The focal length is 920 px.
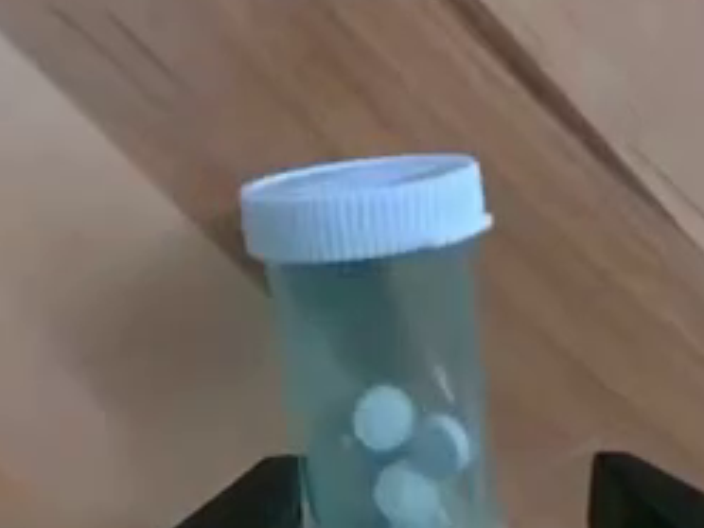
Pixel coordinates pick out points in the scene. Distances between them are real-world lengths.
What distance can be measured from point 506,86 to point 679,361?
0.141 feet

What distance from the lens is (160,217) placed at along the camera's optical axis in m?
0.117

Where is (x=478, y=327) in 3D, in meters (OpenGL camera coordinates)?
(0.017, -0.008, -0.120)

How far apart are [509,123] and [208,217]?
3.9cm

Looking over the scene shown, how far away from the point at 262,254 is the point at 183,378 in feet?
0.091

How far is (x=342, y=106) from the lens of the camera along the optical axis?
0.376 ft

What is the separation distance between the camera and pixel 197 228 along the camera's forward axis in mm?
118

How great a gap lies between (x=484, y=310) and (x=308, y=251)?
0.031 meters

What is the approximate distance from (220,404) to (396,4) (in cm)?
5.6

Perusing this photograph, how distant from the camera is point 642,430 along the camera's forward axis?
0.402ft

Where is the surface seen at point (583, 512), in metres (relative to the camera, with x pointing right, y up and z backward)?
(0.032, -0.035, -0.125)

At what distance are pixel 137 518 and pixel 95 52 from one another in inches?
2.43

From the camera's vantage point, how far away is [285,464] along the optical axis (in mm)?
101

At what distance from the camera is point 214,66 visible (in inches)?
4.48

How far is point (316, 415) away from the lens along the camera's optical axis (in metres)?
0.115

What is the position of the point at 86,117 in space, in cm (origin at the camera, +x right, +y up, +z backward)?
(-3.2, 1.8, -11.5)

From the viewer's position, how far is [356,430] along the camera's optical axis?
0.113 m

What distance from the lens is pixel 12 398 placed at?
122 mm
